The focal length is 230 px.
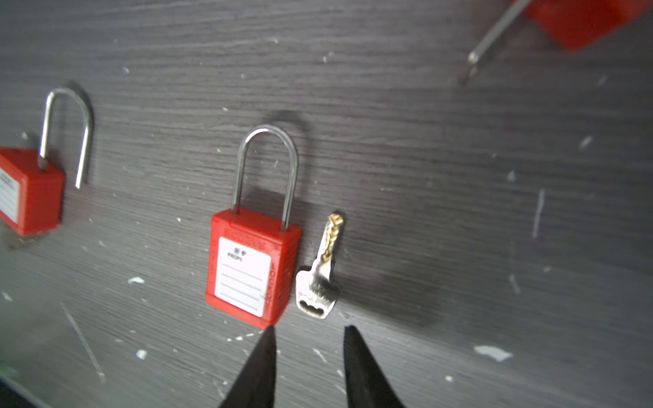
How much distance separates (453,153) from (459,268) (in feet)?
0.14

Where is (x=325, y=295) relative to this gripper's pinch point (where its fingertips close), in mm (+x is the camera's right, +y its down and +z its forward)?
(8, -8, 21)

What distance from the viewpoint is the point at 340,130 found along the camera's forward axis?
0.325ft

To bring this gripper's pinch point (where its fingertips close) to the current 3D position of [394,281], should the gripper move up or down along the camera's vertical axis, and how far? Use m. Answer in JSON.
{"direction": "up", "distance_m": 0.018}

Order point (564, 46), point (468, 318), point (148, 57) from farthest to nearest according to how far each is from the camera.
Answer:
point (148, 57) > point (468, 318) > point (564, 46)

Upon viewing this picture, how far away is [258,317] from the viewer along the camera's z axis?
107 mm

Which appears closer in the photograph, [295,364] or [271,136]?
[271,136]

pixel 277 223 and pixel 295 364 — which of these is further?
pixel 295 364

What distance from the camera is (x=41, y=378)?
247 millimetres

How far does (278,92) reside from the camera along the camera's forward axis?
0.10 m

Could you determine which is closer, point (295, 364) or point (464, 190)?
point (464, 190)

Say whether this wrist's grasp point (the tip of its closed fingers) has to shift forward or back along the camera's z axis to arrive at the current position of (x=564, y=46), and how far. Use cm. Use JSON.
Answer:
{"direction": "back", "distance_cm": 2.2}

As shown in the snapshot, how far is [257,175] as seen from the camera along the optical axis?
0.12 metres

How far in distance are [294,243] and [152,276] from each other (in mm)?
116

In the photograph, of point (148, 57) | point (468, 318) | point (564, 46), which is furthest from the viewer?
point (148, 57)

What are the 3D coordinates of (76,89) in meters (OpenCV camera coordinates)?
(-0.150, -0.070, 0.145)

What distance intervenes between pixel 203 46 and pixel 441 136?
11.6cm

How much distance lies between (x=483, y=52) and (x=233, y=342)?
7.15 inches

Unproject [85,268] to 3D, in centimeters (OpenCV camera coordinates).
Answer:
(-17.9, 4.6, 18.0)

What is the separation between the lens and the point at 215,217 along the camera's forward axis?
105 mm

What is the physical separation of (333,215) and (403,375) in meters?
0.08

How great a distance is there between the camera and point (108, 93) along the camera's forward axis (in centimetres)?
13.8

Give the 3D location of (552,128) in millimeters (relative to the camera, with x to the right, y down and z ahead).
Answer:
(81, -25, 77)

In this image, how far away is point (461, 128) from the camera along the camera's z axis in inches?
3.36

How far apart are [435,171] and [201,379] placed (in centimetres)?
19.1

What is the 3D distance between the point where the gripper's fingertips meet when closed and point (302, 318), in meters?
0.03

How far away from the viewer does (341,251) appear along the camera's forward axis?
0.360ft
